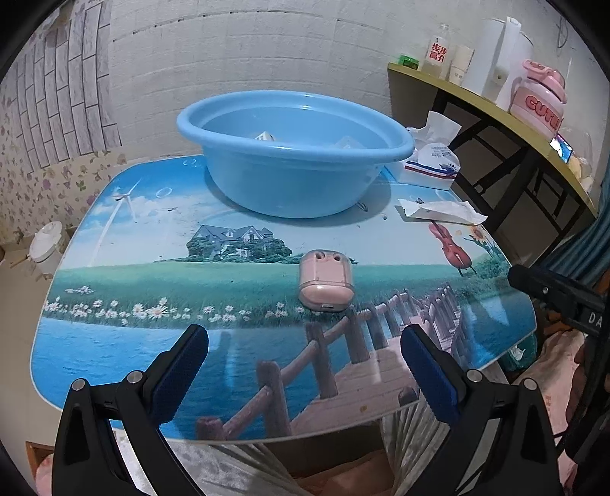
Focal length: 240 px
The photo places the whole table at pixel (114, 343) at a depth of five inches.
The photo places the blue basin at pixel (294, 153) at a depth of five inches.
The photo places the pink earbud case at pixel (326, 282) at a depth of six inches.
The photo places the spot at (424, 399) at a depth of five inches.
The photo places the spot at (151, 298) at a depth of six inches.
